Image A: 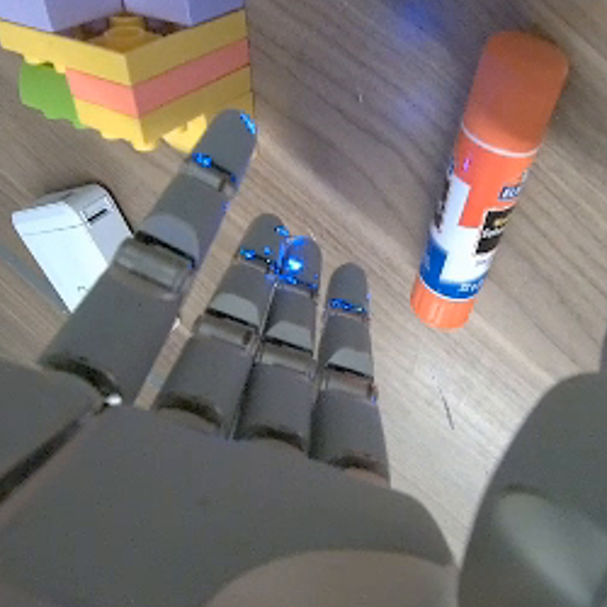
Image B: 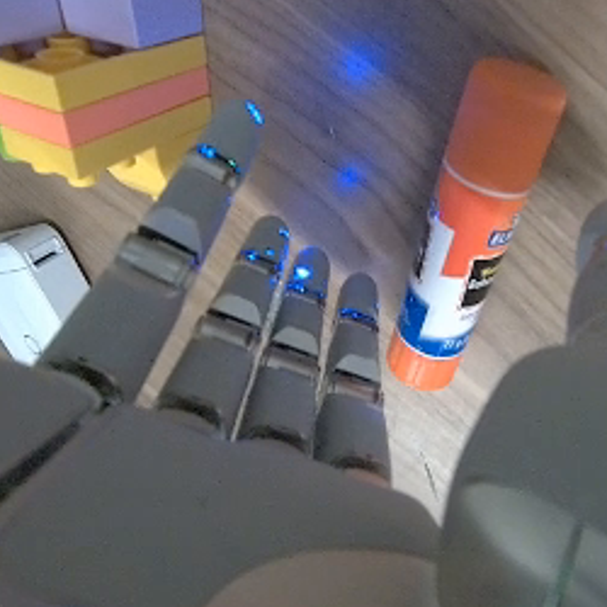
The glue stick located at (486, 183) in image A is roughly 2.5 cm across.
